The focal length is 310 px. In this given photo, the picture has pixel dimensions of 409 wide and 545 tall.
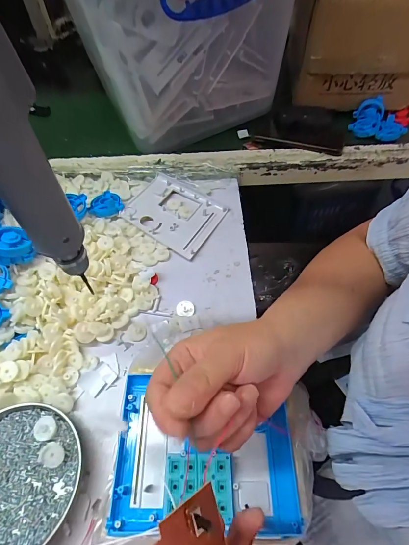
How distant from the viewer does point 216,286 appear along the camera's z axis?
1.427 feet

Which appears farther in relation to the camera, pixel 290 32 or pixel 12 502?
pixel 290 32

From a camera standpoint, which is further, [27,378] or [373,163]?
[373,163]

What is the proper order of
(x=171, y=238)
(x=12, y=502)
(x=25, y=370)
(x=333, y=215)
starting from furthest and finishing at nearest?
1. (x=333, y=215)
2. (x=171, y=238)
3. (x=25, y=370)
4. (x=12, y=502)

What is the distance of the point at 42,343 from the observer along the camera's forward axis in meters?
0.367

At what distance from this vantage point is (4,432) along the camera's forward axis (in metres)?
0.327

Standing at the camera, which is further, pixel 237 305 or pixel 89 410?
pixel 237 305

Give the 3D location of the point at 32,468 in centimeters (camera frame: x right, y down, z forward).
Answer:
(-17.4, 19.8, 31.2)

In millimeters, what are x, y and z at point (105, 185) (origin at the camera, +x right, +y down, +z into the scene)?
(-172, -152, 536)

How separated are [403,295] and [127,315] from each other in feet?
1.009

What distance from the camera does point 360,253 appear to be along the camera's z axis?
0.344 m

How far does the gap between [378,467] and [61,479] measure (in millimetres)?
286

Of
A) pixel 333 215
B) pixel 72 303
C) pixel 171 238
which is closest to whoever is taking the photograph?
pixel 72 303

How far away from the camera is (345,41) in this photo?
59.0 centimetres

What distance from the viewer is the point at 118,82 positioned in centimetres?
48.7

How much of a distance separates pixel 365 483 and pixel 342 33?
697 mm

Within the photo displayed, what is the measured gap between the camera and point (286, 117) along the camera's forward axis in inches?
23.84

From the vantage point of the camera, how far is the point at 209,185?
537 mm

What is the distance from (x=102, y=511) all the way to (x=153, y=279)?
259mm

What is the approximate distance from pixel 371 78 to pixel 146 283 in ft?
1.850

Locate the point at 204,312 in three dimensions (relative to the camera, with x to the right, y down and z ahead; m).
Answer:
(0.000, 0.053, 0.411)

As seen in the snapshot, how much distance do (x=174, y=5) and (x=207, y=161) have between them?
8.49 inches

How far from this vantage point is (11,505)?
0.967ft
